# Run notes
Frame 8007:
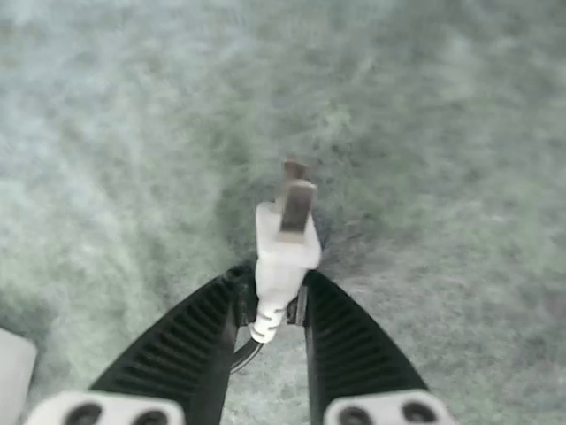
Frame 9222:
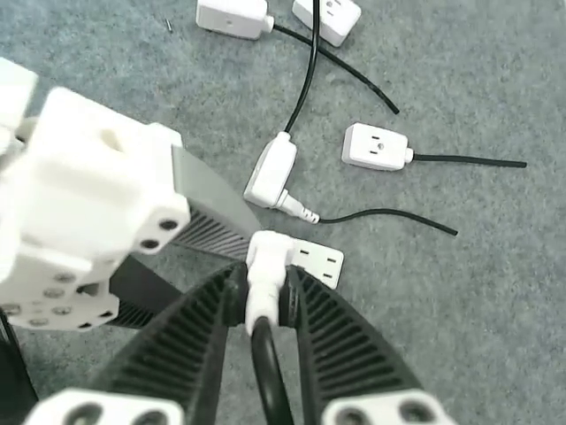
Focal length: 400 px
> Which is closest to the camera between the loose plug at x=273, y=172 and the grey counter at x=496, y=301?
the loose plug
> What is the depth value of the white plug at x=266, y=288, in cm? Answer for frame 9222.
about 11.2 centimetres
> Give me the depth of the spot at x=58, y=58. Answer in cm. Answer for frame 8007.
about 9.3 centimetres
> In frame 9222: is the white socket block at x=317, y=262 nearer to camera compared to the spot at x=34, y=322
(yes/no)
no
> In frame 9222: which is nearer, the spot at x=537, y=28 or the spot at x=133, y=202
the spot at x=133, y=202
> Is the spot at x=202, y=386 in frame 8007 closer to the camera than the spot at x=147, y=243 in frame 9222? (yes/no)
yes
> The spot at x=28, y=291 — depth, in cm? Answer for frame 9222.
about 10.8 centimetres
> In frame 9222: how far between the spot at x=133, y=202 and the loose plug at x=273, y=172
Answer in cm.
about 18.8 centimetres
